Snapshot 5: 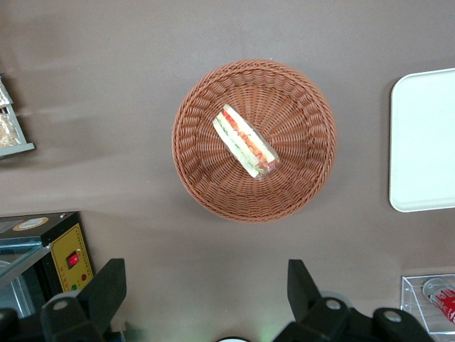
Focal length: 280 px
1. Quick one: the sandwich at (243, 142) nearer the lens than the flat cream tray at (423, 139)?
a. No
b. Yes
b
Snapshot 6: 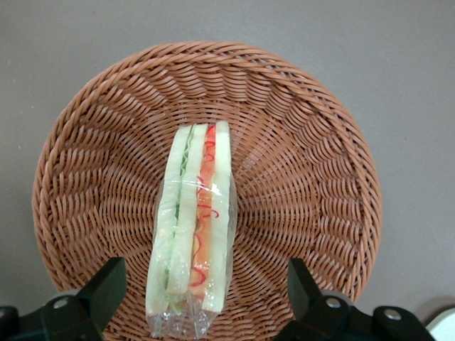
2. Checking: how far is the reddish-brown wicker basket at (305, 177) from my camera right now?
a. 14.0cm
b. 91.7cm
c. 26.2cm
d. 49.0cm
c
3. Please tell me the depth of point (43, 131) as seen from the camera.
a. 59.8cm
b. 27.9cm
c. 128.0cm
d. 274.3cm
b
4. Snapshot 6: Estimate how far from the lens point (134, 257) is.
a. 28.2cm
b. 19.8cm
a
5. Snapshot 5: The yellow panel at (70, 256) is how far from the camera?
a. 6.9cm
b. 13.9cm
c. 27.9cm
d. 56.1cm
d
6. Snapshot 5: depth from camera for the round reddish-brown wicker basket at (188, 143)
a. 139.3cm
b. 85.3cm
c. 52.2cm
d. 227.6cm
c
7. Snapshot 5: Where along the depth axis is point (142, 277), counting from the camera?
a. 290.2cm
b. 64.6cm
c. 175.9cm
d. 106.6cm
b
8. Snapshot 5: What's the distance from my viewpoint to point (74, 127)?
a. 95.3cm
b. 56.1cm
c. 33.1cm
b
